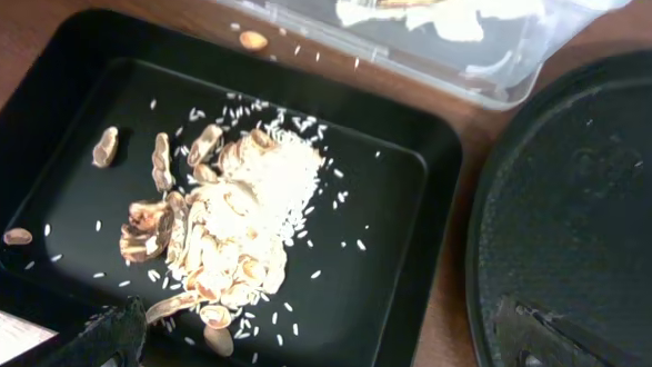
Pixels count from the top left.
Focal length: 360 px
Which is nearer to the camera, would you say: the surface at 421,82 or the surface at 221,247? surface at 221,247
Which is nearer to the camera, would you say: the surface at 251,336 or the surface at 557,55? surface at 251,336
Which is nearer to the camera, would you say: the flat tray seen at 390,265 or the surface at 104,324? surface at 104,324
